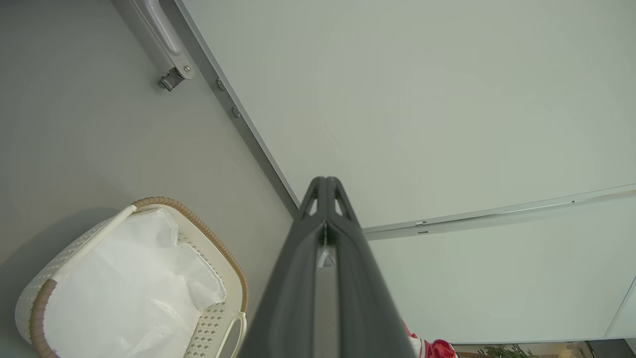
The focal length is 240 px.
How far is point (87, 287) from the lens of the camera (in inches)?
13.22

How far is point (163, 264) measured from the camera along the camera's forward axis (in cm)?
44.4

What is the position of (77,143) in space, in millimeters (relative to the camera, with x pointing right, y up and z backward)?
(-450, 81, -423)

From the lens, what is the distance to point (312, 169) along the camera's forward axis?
0.826 meters

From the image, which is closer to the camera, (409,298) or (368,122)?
(368,122)

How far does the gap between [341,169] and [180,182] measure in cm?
47.6

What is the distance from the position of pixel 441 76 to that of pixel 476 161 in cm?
27.3

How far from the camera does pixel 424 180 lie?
0.778m

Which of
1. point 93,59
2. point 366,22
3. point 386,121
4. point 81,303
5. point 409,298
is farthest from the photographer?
point 409,298

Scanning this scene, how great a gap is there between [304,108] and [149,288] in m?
0.576

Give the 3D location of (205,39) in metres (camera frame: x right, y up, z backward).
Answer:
(-0.313, 0.408, -0.648)

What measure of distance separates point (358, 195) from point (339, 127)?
25.4 cm

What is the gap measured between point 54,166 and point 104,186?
0.263ft

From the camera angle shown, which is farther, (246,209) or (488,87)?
(246,209)

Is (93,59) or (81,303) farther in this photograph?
(93,59)

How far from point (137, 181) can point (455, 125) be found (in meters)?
0.809

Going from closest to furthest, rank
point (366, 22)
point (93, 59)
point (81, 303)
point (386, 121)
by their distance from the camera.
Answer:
point (81, 303)
point (93, 59)
point (366, 22)
point (386, 121)

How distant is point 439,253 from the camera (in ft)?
2.968

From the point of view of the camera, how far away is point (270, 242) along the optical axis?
2.780 feet

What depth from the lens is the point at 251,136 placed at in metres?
0.803

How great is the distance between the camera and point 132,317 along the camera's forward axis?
386 mm

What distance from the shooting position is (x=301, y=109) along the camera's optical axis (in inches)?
28.31

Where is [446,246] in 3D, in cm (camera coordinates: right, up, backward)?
(47.3, -21.9, -88.1)
